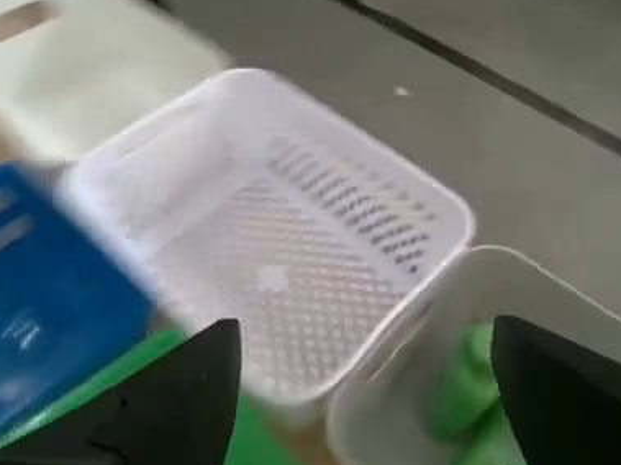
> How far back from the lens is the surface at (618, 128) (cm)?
164.1cm
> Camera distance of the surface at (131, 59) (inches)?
17.6in
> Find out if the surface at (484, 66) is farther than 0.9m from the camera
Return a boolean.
True
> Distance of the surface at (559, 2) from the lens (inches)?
80.0in
